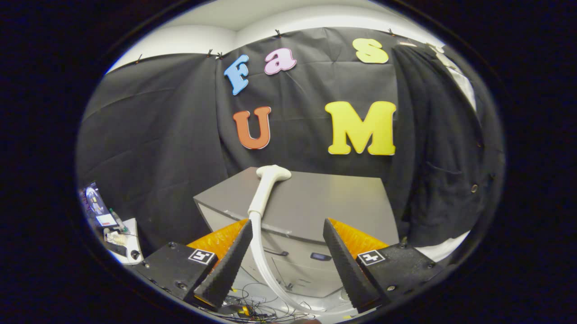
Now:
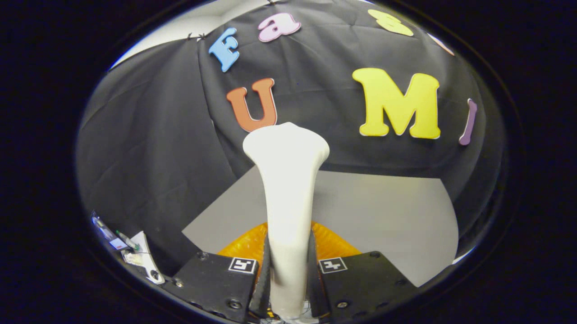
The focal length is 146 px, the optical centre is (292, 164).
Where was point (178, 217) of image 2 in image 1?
[172, 210]
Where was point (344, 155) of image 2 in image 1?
[316, 170]
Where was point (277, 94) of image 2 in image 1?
[272, 119]
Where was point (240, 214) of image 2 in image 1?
[236, 188]
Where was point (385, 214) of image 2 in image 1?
[328, 192]
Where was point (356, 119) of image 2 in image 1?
[326, 141]
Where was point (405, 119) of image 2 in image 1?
[364, 140]
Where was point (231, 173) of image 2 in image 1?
hidden
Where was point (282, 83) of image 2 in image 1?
[276, 111]
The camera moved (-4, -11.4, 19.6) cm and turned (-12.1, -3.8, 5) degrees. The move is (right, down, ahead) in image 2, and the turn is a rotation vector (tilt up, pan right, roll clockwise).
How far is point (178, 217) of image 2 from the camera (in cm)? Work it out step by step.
In image 1: (172, 210)
Lens distortion: too large to triangulate
Depth ≈ 63.2 cm
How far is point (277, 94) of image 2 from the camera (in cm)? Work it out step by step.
In image 1: (272, 119)
Lens distortion: too large to triangulate
Depth ≈ 57.5 cm
